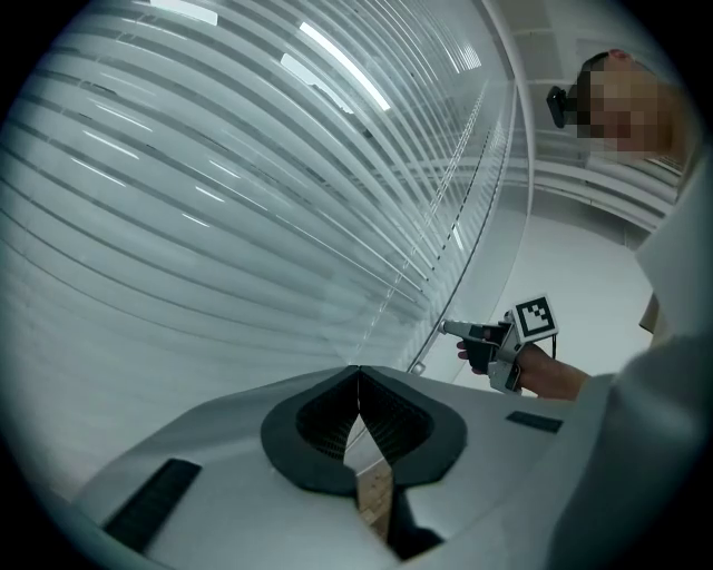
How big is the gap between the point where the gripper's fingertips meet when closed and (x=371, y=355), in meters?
0.158

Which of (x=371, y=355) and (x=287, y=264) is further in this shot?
(x=371, y=355)

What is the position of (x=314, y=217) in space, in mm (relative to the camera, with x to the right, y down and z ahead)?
(-33, -53, 126)

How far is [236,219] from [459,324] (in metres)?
0.343

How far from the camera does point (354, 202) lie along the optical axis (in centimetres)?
14.4

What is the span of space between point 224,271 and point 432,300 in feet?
1.099

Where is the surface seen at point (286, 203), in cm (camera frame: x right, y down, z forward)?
(-5.0, -5.8, 10.9)

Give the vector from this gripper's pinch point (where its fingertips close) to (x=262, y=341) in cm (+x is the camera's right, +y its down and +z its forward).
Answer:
(-9.2, -0.3, 2.4)

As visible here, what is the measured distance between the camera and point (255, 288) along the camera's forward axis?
117 mm

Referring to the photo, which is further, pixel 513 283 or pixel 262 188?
pixel 513 283

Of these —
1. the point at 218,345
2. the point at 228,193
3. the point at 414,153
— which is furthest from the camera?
the point at 414,153

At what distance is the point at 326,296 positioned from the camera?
0.529 ft

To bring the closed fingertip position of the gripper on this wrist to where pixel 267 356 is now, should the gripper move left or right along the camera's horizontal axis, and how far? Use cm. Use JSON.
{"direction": "left", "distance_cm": 9.2}

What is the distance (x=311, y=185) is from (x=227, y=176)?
0.192 feet

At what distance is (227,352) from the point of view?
0.116 m

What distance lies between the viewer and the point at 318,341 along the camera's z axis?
0.574 feet

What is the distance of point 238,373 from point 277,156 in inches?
7.23

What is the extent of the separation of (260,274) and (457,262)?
0.352m

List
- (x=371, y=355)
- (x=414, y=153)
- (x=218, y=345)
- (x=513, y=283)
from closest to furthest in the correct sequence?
(x=218, y=345), (x=414, y=153), (x=371, y=355), (x=513, y=283)

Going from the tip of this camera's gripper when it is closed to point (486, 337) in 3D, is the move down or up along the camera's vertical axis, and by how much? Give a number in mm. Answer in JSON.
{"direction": "down", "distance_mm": 37}

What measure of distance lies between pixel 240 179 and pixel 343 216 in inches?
3.37

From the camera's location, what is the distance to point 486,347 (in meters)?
0.234

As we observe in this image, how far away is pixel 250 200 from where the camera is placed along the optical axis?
0.094 meters

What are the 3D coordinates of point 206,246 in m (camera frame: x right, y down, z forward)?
(-0.097, -0.024, 0.086)

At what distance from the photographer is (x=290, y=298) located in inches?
5.43

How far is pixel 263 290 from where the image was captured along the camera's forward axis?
4.76 inches
